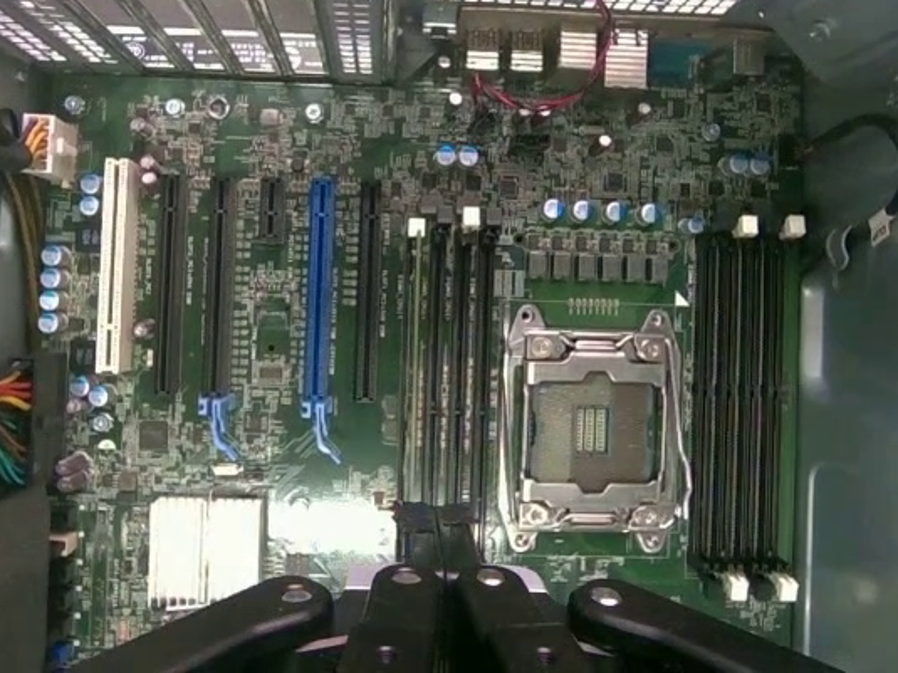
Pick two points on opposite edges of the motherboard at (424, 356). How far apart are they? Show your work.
Actual size ~ 31.0 cm
Opposite edges: (70, 363), (797, 349)
Size in pixels = sqrt((797 - 70)**2 + (363 - 349)**2) = 727 px
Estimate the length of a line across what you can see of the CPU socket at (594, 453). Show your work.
Actual size ~ 8.3 cm
Opposite edges: (594, 331), (594, 529)
Size in pixels = 529 - 331 = 198 px
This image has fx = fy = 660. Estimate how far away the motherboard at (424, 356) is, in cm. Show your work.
Distance from the camera = focal length * actual size / size in pixels = 660 * 31.0 / 727 = 28.1 cm
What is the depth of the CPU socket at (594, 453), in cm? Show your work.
Distance from the camera = focal length * actual size / size in pixels = 660 * 8.3 / 198 = 27.7 cm
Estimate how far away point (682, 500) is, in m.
0.28
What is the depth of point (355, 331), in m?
0.28
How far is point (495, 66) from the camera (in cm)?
27.0
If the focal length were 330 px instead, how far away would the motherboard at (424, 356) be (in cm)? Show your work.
Distance from the camera = focal length * actual size / size in pixels = 330 * 31.0 / 727 = 14.1 cm
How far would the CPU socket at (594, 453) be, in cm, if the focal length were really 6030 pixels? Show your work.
Distance from the camera = focal length * actual size / size in pixels = 6030 * 8.3 / 198 = 252.8 cm
